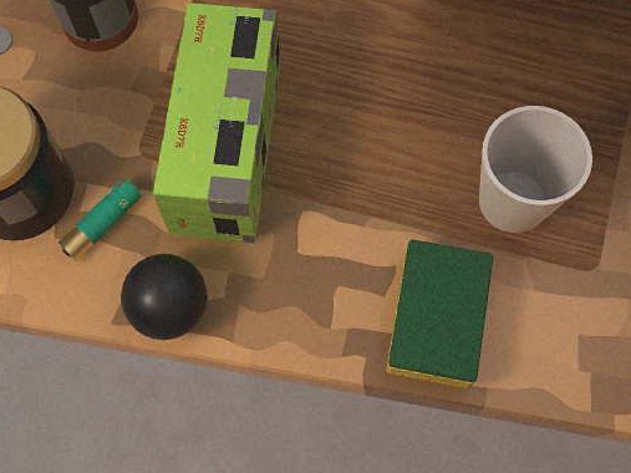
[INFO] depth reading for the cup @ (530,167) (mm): 690
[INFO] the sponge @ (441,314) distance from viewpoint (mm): 643
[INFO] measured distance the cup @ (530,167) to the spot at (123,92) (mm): 300
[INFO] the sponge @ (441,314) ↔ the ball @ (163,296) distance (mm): 179
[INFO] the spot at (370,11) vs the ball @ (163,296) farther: spot at (370,11)
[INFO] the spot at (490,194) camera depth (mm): 640
